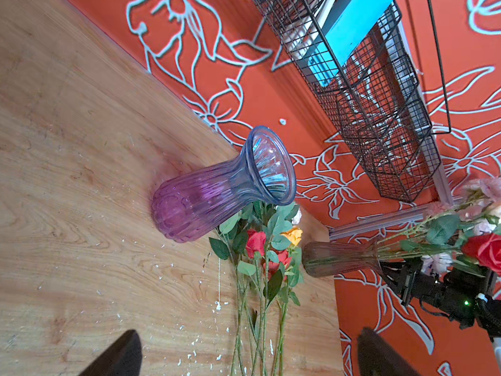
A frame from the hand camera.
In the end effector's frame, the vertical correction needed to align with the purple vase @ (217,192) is 4.8 cm down.
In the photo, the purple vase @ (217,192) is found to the left of the gripper.
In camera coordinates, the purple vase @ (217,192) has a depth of 32.7 cm.
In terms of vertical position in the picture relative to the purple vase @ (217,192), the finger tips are further down.
